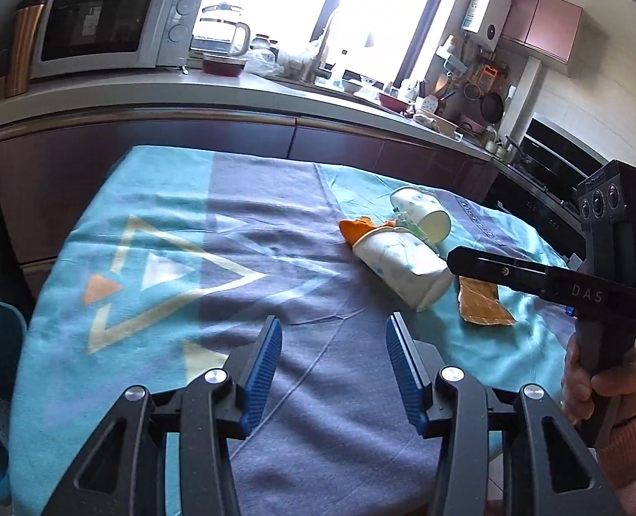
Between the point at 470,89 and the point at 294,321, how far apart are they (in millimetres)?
2302

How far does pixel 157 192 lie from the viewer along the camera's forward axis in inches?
10.42

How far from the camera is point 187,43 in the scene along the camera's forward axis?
50.0cm

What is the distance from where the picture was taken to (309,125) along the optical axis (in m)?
0.654

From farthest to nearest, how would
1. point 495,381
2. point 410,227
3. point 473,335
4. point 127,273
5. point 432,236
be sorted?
point 432,236 > point 410,227 > point 473,335 > point 495,381 > point 127,273

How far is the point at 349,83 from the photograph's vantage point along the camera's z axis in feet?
4.036

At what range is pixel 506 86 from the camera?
157.3 centimetres

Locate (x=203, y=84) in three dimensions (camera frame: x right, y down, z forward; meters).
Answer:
(-0.230, -0.334, 0.445)

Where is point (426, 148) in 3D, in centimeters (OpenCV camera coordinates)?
(42.7, -43.5, 100.8)

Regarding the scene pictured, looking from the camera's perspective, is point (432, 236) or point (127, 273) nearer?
point (127, 273)

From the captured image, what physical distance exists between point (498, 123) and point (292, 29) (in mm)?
1704

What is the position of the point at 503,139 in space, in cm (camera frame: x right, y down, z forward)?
(140.9, -90.3, 169.2)

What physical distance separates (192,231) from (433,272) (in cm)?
21.6

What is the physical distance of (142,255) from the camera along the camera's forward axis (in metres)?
0.197

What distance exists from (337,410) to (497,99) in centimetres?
244.1

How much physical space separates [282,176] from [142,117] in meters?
0.321

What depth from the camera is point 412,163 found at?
1.013 m

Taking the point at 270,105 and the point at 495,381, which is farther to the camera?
the point at 270,105

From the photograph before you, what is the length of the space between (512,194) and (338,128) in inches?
52.76

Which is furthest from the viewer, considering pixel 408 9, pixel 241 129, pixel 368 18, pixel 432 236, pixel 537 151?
pixel 537 151

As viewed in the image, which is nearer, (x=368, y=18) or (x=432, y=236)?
(x=432, y=236)

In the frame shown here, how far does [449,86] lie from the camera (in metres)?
1.465

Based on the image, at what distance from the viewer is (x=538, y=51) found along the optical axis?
1.119 metres
